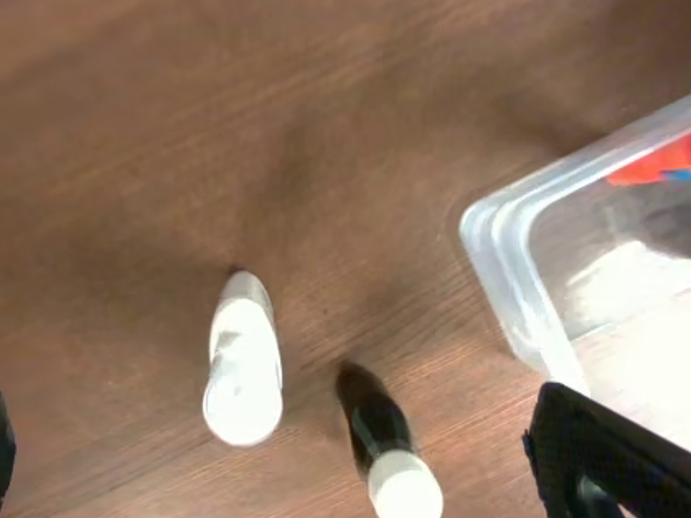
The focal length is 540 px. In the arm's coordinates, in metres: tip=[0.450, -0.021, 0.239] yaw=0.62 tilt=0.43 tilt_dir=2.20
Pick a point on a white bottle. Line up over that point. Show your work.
White bottle: pixel (243, 395)
Spot straight below the gripper: (273, 266)
Error right in the image ≈ -0.011 m
Error up in the image ≈ -0.034 m
Image right, in the arm's axes = (cos(yaw), sin(yaw)) = (cos(0.62), sin(0.62)) = (0.814, 0.581)
Image up, in the arm's axes = (-sin(yaw), cos(yaw)) = (-0.581, 0.814)
Move = error right * image right + error up * image up = -0.011 * (0.814, 0.581) + (-0.034) * (-0.581, 0.814) = (0.011, -0.034) m
New position = tip + move = (0.450, -0.021) + (0.011, -0.034) = (0.461, -0.055) m
Length of the move = sqrt(0.011^2 + (-0.034)^2) = 0.036 m
Lined up already (within 0.02 m)? 0.036 >= 0.02, so no
